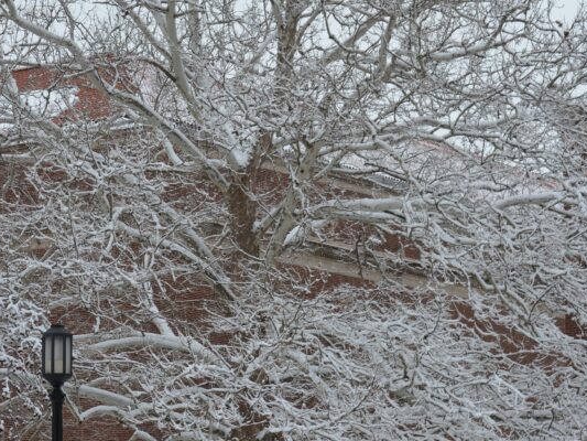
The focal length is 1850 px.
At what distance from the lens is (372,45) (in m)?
21.1

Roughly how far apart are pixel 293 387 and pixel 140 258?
230cm

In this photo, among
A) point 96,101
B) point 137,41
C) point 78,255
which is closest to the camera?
point 78,255

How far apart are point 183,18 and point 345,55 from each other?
100 inches

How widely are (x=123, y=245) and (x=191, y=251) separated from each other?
251cm

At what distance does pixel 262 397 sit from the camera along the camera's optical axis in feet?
58.5

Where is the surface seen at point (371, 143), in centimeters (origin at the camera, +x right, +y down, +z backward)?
(84, -82, -1978)

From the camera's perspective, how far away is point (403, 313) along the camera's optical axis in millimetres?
20401

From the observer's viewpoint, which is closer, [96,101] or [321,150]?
[321,150]

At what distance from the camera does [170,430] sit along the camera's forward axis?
1928 centimetres

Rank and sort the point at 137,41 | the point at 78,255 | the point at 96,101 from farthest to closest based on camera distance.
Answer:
the point at 96,101, the point at 137,41, the point at 78,255

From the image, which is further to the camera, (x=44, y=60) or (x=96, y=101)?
(x=96, y=101)

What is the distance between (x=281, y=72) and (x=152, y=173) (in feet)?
20.0

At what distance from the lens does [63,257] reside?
18.4m

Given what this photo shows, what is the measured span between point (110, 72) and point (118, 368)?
351cm

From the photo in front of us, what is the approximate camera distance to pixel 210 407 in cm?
1750

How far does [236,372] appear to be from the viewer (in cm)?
1844

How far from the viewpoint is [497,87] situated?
1992 centimetres

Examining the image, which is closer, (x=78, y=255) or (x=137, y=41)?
(x=78, y=255)

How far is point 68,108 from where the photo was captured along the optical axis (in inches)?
879

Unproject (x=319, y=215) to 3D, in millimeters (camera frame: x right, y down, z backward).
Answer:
(316, -59, -22145)

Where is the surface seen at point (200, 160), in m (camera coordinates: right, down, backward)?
(-1.08, -0.70, -21.64)

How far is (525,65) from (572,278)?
2635 millimetres
